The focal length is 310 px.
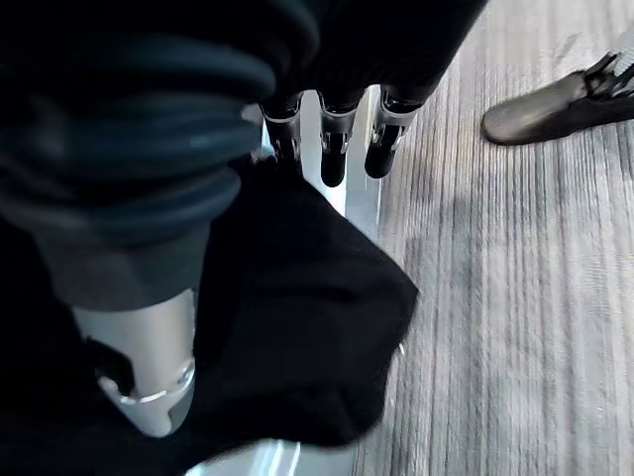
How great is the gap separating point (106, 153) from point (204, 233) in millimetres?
23

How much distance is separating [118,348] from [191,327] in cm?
1.6

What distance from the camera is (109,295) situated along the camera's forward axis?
59mm

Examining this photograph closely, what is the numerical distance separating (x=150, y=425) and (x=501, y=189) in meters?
0.435

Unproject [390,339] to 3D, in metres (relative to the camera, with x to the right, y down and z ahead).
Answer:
(0.045, 0.043, 0.156)

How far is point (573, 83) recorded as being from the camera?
377 millimetres

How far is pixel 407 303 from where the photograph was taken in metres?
0.165

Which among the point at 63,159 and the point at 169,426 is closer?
the point at 63,159

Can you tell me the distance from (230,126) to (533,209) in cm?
42.4

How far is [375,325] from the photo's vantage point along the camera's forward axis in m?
0.152

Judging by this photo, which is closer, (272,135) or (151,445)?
(151,445)

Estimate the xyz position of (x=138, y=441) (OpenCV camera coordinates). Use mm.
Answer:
(-52, 61, 101)

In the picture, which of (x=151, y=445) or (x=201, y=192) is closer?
(x=201, y=192)

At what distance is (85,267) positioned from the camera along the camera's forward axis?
0.180 feet

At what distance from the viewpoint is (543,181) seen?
1.223 feet

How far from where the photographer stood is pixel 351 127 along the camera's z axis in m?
0.143

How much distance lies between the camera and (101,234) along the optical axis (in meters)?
0.052
